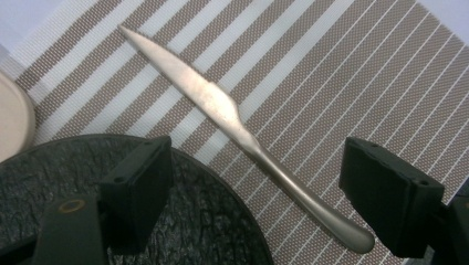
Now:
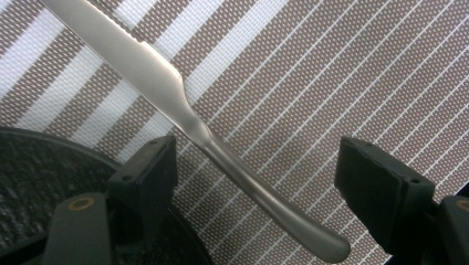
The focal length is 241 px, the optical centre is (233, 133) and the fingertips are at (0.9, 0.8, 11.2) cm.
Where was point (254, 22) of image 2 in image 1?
[284, 68]
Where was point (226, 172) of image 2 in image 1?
[268, 175]
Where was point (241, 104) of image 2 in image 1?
[278, 123]
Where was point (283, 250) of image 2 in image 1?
[318, 243]
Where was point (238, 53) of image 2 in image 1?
[274, 88]
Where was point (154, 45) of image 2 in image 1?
[217, 84]
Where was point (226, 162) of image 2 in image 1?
[268, 167]
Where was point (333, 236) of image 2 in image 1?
[359, 230]
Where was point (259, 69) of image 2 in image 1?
[289, 98]
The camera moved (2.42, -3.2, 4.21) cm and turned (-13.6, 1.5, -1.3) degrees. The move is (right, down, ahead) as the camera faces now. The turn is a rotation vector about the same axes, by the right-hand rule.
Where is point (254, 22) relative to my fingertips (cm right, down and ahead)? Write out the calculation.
Same point in image 1: (284, 68)
Lens distortion: small
With the camera's turn undone = (284, 68) rotated by (13.6, -1.5, 1.3) degrees = (284, 3)
Shift in x = 284 - 254 = 30 px
Pixels from centre = 284 - 233 = 51 px
Depth = (focal length * move right - pixels from centre * move ahead) / shift = (241 * 2.42 - 51 * 4.21) / 30 = (583.22 - 214.71) / 30 = 368.51 / 30 = 12.3 cm
Right of the camera = (x - centre x) * depth / focal length = (254 - 233) * 12.3 / 241 = 1.1 cm
Down from the camera = (y - centre y) * depth / focal length = (22 - 133) * 12.3 / 241 = -5.7 cm
From the fingertips = (right, down, depth) - fingertips = (1.1, -5.7, 12.3) - (0.9, 0.8, 11.2) = (0.2, -6.5, 1.1) cm
Between the fingers? no
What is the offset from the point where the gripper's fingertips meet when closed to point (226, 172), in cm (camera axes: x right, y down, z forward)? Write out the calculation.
Same point in image 1: (268, 175)
Lens distortion: small
With the camera's turn undone = (268, 175) rotated by (13.6, -1.5, 1.3) degrees = (261, 118)
Shift in y = 118 - 172 = -54 px
Pixels from centre = 118 - 133 = -15 px
Depth = (focal length * move down - pixels from centre * move ahead) / shift = (241 * (-3.2) - (-15) * 4.21) / (-54) = (-771.2 - (-63.15)) / (-54) = -708.05 / (-54) = 13.1 cm
Right of the camera = (x - centre x) * depth / focal length = (226 - 233) * 13.1 / 241 = -0.4 cm
Down from the camera = (y - centre y) * depth / focal length = (172 - 133) * 13.1 / 241 = 2.1 cm
From the fingertips = (right, down, depth) - fingertips = (-0.4, 2.1, 13.1) - (0.9, 0.8, 11.2) = (-1.3, 1.3, 1.9) cm
Between the fingers? no
